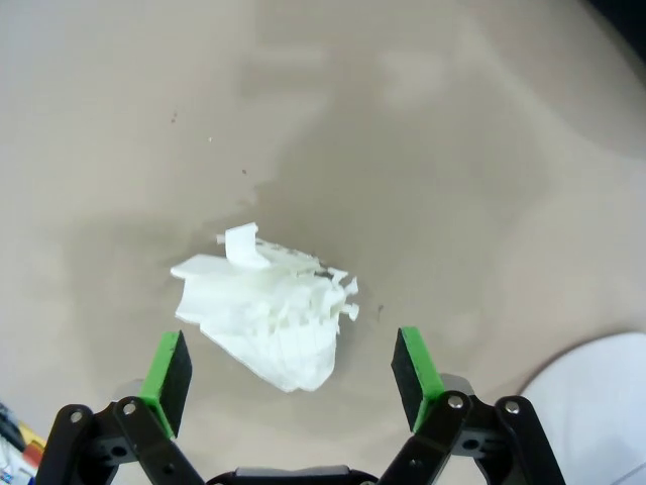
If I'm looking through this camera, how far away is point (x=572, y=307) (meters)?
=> about 0.170 meters
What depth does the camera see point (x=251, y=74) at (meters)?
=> about 0.126 meters
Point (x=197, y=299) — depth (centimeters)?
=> about 14.5 centimeters
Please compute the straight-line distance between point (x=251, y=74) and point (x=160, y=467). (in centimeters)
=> about 13.1 centimeters
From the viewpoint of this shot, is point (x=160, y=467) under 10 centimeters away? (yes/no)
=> yes
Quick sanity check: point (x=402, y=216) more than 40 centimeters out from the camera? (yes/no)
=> no
